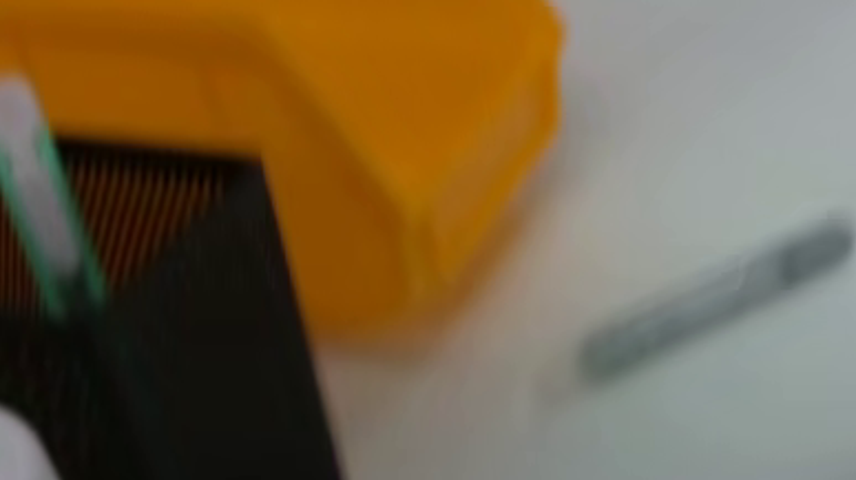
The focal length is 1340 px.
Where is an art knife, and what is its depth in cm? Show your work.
Position in the image: (717, 297)
Endpoints: (703, 274), (727, 322)
Size in the image = √((727 − 703)² + (322 − 274)²) = 54 px
Actual size ≈ 1.7 cm
Distance = focal length × actual size ÷ size in the image = 1340 × 1.7 ÷ 54 = 42.2 cm
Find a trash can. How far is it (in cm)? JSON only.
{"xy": [239, 43], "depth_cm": 36.5}
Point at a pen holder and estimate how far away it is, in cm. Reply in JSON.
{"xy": [151, 372], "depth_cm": 28.3}
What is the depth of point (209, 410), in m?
0.305
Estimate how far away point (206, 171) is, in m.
0.320
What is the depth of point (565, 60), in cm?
60.5
